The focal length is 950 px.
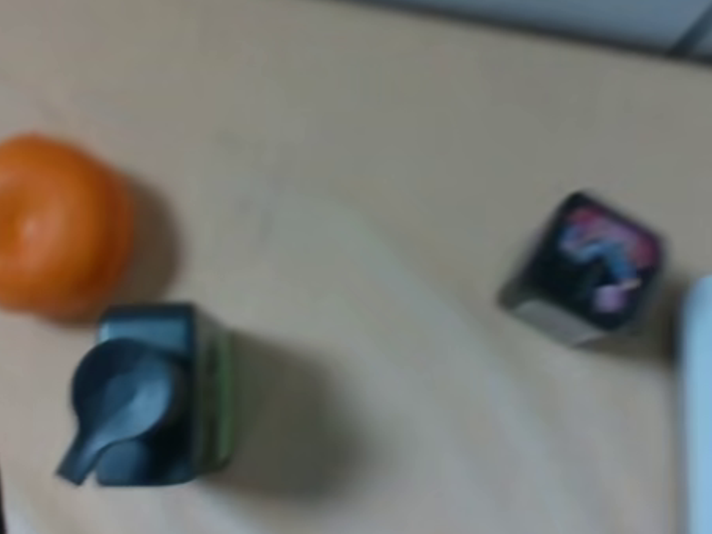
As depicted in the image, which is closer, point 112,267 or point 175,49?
point 112,267

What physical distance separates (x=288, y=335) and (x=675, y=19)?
0.218m

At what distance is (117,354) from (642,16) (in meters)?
0.277

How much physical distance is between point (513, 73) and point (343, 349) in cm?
14.9

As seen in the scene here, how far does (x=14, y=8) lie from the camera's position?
1.467 ft

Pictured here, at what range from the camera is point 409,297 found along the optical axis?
17.00 inches

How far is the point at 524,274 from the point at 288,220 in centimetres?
12.3

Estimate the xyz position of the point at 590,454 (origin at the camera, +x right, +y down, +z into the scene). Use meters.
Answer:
(0.102, 0.082, 0.424)

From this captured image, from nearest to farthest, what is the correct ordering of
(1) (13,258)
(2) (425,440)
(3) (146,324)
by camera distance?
(3) (146,324) → (1) (13,258) → (2) (425,440)

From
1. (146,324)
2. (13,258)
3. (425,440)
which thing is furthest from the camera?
(425,440)

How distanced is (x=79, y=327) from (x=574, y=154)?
238mm

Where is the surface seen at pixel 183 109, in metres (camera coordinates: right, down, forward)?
(-0.080, -0.073, 0.441)

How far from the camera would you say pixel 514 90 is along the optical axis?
17.39 inches

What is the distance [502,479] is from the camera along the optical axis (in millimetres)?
423

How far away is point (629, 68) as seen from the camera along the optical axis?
0.442 metres

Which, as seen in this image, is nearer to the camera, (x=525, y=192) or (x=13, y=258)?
(x=13, y=258)

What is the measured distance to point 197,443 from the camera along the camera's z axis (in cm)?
30.7

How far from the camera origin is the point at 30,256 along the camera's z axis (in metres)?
0.380

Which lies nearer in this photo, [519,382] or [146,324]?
[146,324]

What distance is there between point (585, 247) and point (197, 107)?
193 mm

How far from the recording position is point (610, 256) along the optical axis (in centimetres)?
35.2

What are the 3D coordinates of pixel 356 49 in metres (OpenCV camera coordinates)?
(0.000, -0.101, 0.443)

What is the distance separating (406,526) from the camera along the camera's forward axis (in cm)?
42.0
